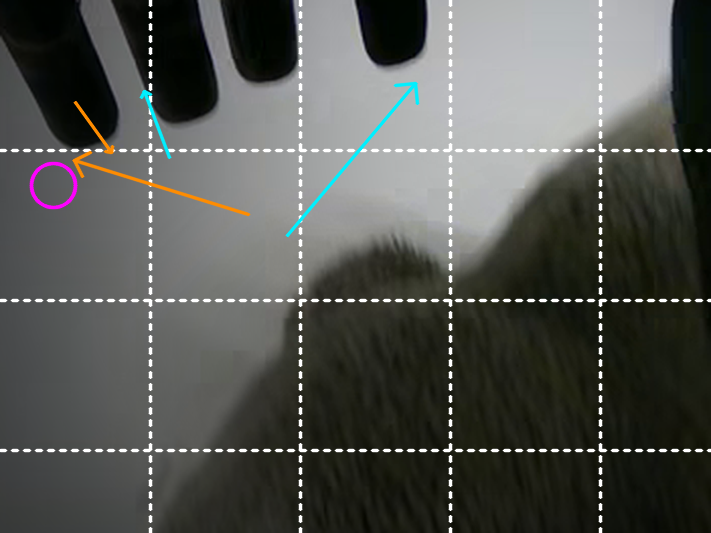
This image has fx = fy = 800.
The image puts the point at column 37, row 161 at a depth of 48.1cm.
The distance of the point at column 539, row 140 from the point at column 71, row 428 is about 25.2cm.
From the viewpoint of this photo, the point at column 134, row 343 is 37.9cm away.
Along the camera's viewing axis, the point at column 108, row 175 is 44.9cm out.
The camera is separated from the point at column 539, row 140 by 36.7cm.
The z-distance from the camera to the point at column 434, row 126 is 39.2cm.
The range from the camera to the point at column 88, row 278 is 41.1cm.
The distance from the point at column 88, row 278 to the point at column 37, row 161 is 11.1cm.
